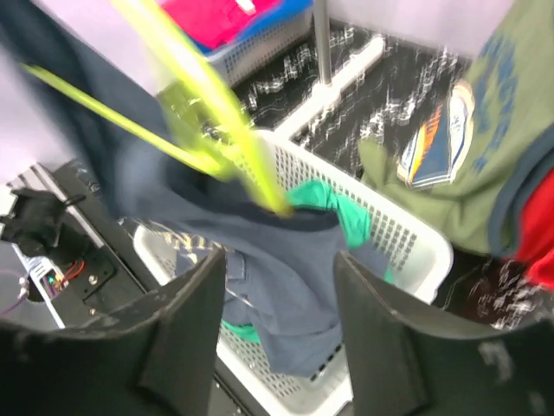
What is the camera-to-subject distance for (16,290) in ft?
1.94

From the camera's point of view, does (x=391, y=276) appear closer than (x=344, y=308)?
No

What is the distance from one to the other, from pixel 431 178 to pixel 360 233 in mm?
116

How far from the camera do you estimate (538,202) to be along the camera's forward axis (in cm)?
31.1

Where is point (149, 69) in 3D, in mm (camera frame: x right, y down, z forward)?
(-328, -354, 841)

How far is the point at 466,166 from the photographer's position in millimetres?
399

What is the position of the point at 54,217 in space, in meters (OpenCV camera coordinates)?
(-0.346, 0.008, 0.512)

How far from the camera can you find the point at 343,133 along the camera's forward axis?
638 millimetres

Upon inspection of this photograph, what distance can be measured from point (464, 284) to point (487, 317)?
48 millimetres

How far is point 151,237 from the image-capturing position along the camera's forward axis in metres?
0.48

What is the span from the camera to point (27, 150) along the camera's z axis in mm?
742

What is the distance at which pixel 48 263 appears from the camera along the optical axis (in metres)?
0.61

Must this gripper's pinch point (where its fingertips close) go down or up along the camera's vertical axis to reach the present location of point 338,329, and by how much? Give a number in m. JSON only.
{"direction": "down", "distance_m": 0.107}

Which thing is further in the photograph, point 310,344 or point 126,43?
point 126,43

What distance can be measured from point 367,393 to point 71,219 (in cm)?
71.7

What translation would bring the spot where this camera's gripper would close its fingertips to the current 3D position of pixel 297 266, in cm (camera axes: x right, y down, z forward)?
(2.0, 4.0, 22.1)

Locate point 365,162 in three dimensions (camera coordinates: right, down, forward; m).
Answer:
(0.136, -0.078, 0.540)

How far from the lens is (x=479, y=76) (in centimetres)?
43.4

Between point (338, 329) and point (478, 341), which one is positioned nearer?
point (478, 341)

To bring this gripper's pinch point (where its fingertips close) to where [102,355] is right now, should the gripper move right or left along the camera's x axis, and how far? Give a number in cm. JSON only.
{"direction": "left", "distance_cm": 2.3}

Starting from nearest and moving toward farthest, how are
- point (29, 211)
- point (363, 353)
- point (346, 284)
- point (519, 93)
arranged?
1. point (363, 353)
2. point (346, 284)
3. point (519, 93)
4. point (29, 211)

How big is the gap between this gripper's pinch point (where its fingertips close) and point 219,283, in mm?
33

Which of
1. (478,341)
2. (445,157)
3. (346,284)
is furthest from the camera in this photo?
(445,157)

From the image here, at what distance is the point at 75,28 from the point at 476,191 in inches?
31.37

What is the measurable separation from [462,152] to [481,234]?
11.1 cm

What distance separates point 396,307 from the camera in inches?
3.25

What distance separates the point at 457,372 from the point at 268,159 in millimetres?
518
